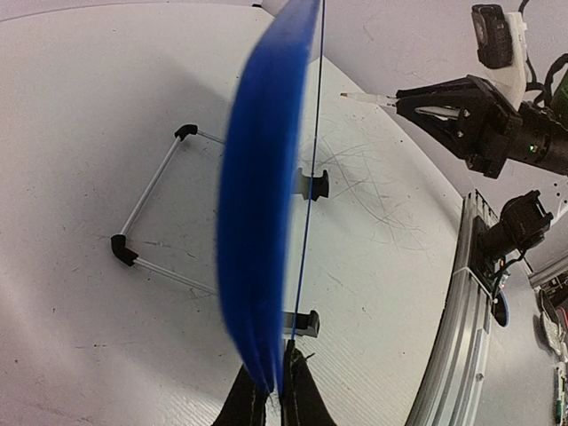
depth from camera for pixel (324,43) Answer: 0.681 m
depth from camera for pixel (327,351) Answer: 0.239 m
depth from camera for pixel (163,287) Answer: 0.205 m
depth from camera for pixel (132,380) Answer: 0.158 m
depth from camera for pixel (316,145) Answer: 0.404 m
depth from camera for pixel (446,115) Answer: 0.233 m
